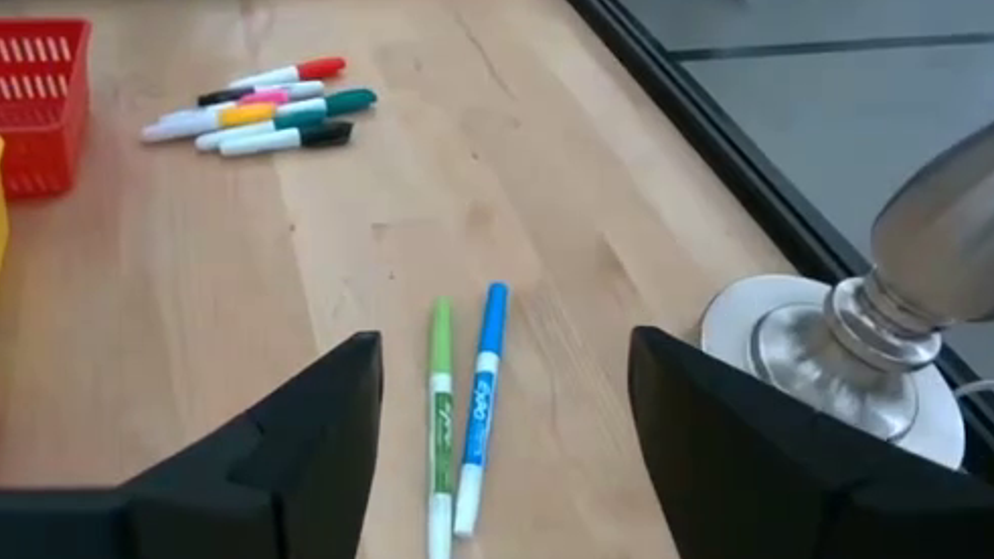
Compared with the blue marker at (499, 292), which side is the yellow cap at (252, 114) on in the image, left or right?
left

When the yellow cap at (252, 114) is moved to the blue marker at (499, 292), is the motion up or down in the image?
down

